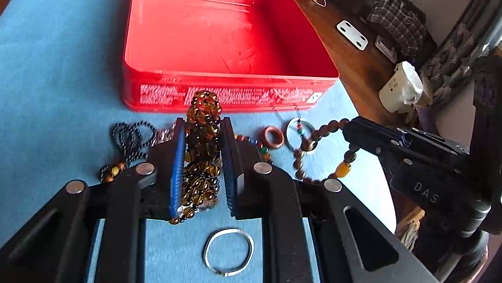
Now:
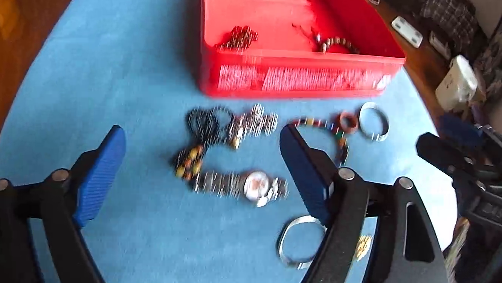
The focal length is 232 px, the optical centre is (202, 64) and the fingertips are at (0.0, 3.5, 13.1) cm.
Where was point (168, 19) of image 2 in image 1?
[102, 24]
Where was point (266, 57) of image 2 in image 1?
[187, 76]
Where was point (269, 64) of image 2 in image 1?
[189, 84]
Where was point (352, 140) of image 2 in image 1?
[277, 156]
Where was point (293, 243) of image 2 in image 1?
[218, 253]
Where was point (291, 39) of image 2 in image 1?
[221, 49]
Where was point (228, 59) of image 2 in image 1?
[147, 79]
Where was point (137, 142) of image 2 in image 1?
[63, 155]
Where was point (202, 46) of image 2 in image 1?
[123, 63]
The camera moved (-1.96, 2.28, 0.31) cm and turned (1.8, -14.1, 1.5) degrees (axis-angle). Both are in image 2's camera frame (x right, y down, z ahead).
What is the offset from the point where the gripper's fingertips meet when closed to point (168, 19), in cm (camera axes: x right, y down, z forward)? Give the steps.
Same point in image 1: (102, 24)
Lens distortion: too large to triangulate
Depth ≈ 32.5 cm
Right of the camera ≈ -4.8 cm
Down from the camera ≈ -6.5 cm
Offset = (right, down, depth) − fingertips = (-4.8, -6.5, 32.5) − (0.0, 3.5, 13.1) = (-4.8, -10.0, 19.4) cm
Between the fingers? no
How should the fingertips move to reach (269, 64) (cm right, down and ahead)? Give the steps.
Same point in image 1: (189, 84)
Lens distortion: small
Corrected for the turn = (189, 84) rotated by (-1.8, 14.1, -1.5) degrees = (247, 91)
Shift in y = 91 − 64 = 27 px
Pixels from centre = 91 − 64 = 27 px
Depth = (focal length × move down − pixels from centre × move ahead) / shift = (232 × 2.28 − 27 × 0.31) / 27 = (528.96 − 8.37) / 27 = 520.59 / 27 = 19.3 cm
Right of the camera = (x − centre x) × depth / focal length = (269 − 202) × 19.3 / 232 = 5.6 cm
Down from the camera = (y − centre y) × depth / focal length = (64 − 64) × 19.3 / 232 = 0.0 cm
Offset = (right, down, depth) − fingertips = (5.6, 0.0, 19.3) − (0.0, 3.5, 13.1) = (5.6, -3.5, 6.2) cm
Between the fingers? no
